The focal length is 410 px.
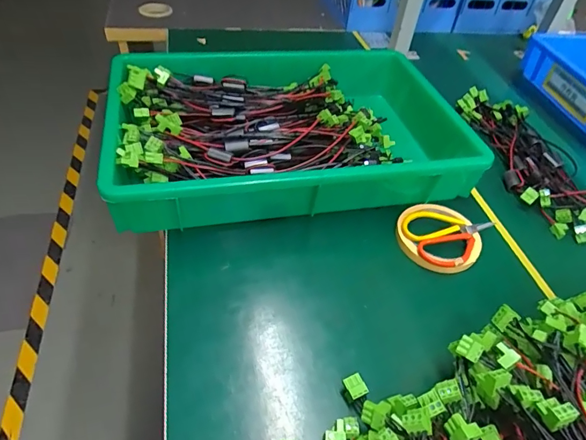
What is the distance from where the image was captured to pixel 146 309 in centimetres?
155.9

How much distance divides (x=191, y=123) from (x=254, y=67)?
0.582 feet

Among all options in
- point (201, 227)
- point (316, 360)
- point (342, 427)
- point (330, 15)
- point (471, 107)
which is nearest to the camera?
point (342, 427)

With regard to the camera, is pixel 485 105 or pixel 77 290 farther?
pixel 77 290

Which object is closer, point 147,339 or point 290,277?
point 290,277

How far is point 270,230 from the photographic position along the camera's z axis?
474mm

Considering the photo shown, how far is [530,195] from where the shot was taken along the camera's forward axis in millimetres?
533

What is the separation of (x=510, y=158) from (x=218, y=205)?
0.437m

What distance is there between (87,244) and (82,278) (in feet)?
0.529

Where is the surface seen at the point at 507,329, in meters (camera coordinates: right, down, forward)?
(0.176, 0.090, 0.338)

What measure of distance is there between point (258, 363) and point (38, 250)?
169.4 cm

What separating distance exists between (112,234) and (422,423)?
152.5 centimetres

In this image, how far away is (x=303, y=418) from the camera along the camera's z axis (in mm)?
335

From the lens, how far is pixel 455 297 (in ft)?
1.440

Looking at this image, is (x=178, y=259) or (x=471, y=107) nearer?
(x=178, y=259)

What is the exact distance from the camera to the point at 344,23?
0.961 metres

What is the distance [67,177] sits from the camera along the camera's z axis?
1.927m

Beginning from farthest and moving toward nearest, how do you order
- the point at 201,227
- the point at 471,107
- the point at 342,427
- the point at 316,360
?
1. the point at 471,107
2. the point at 201,227
3. the point at 316,360
4. the point at 342,427

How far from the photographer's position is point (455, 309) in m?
0.431

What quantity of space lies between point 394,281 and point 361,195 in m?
0.108

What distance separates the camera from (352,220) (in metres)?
0.498

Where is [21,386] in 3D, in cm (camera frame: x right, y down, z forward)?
(-73.1, 44.9, 111.2)

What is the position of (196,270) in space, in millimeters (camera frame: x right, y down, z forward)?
(-102, 53, 435)
